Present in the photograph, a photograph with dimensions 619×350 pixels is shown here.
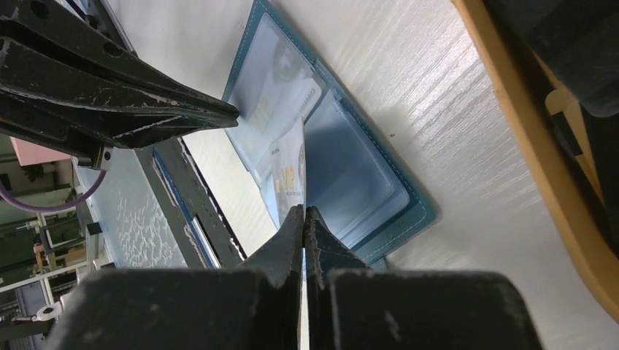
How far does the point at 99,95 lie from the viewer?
0.536ft

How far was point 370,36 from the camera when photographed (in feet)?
0.48

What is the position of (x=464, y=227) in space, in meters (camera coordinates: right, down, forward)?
(0.066, 0.022, 0.132)

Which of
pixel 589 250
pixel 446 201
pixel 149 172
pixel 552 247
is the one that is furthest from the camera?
pixel 149 172

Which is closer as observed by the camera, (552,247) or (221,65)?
(552,247)

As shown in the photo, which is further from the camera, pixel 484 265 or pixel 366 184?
pixel 366 184

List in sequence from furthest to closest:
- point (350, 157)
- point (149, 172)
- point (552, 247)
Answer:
point (149, 172)
point (350, 157)
point (552, 247)

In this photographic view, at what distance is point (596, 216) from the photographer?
0.284 feet

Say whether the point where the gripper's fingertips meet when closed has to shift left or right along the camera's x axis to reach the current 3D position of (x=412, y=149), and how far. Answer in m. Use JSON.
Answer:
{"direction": "right", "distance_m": 0.049}

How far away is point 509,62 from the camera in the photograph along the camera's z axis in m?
0.09

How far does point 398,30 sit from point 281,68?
7.1 centimetres

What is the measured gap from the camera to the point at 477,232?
12.8cm

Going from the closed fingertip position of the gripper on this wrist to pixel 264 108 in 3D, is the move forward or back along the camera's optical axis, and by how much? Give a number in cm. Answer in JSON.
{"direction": "forward", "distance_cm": 5.3}

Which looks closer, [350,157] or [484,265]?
[484,265]

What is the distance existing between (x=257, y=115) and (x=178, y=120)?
0.171ft

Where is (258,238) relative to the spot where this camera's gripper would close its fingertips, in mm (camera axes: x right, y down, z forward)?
(-37, 32, 98)

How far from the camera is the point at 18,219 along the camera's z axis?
384.0 centimetres

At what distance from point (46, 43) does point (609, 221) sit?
0.23 meters

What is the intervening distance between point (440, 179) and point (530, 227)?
0.04 m

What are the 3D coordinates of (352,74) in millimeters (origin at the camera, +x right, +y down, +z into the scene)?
(22, -51, 158)

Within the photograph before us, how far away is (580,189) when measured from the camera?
87 millimetres

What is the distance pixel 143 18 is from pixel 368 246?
1.103ft

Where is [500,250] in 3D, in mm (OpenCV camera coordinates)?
(76, 29, 123)

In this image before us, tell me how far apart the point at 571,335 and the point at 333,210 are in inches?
4.14

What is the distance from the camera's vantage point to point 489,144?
0.12 meters

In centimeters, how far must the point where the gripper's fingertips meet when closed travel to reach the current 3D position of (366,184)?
3.3

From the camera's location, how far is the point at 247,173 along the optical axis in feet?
0.80
